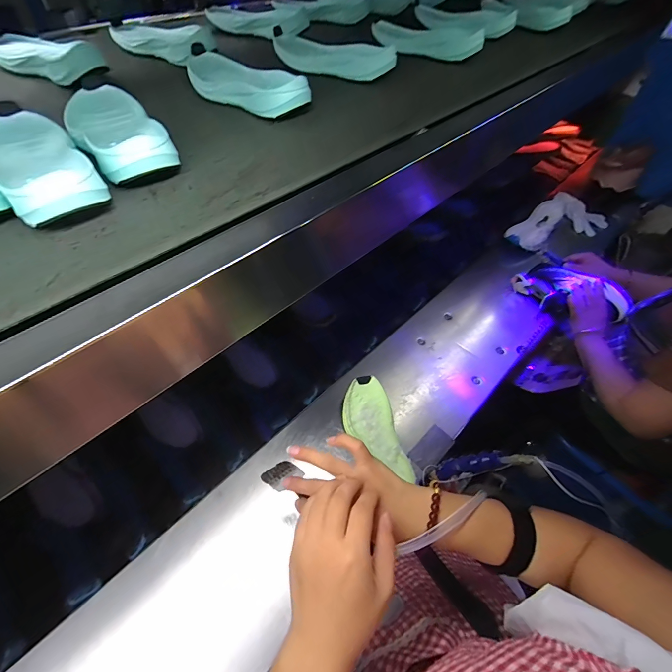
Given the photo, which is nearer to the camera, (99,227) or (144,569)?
(99,227)

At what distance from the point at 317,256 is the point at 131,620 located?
667mm

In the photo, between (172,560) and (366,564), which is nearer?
(366,564)

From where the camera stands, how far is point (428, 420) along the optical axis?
65.8 cm

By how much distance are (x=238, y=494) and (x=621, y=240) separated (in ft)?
4.464

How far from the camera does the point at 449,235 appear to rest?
3.036ft

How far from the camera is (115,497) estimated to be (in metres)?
0.600

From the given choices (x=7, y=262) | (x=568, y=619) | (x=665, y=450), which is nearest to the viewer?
(x=568, y=619)

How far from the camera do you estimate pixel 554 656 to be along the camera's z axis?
0.770 ft

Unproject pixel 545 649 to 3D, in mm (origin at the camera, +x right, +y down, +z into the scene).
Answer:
(150, 225, 245)

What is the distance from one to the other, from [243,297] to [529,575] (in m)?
0.595

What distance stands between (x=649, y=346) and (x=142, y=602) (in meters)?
0.955

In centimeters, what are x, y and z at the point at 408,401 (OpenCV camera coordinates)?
(14.4, 13.0, 68.3)

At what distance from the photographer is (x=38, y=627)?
50.1 cm

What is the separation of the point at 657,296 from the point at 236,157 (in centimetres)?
79.1

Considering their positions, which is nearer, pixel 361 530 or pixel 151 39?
pixel 361 530

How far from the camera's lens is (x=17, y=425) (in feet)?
1.699

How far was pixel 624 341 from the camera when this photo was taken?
72.6 cm

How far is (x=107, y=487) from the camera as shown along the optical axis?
601 millimetres

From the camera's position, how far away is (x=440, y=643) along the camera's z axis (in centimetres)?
35.5

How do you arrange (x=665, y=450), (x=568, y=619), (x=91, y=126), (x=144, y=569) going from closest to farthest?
(x=568, y=619), (x=91, y=126), (x=144, y=569), (x=665, y=450)

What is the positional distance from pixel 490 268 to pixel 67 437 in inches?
39.37

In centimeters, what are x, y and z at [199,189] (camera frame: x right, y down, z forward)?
(-14.5, -15.6, 36.6)
